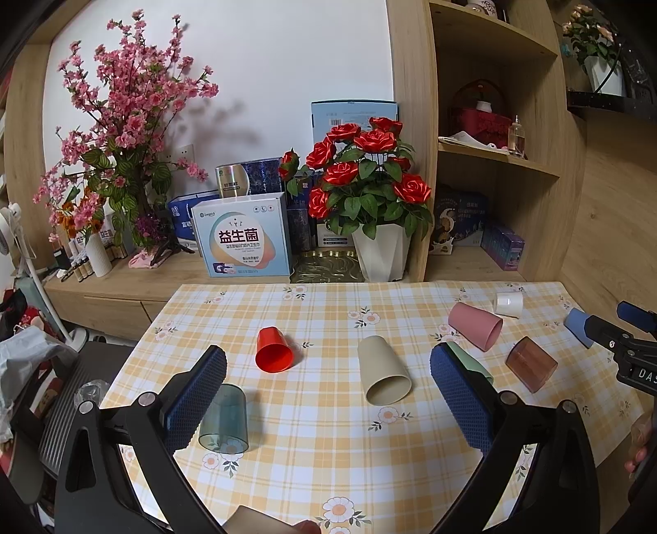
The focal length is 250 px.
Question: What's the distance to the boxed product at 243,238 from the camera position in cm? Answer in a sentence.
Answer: The estimated depth of the boxed product at 243,238 from the camera is 68.9 cm.

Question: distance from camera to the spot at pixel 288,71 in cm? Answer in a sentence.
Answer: The spot at pixel 288,71 sits 66.9 cm from the camera.

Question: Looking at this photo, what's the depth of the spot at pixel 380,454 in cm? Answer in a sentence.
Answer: The depth of the spot at pixel 380,454 is 27.9 cm.

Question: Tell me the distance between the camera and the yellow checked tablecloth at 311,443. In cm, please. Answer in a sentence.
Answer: Along the camera's viewing axis, the yellow checked tablecloth at 311,443 is 30.2 cm out.

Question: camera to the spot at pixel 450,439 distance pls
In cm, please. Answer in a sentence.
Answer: The distance between the lens and the spot at pixel 450,439 is 28.0 cm.

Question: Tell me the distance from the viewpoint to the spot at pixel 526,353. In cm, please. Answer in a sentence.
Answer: The picture puts the spot at pixel 526,353 at a depth of 33.0 cm.

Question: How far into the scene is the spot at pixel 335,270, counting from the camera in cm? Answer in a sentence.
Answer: The distance from the camera to the spot at pixel 335,270 is 76.5 cm.

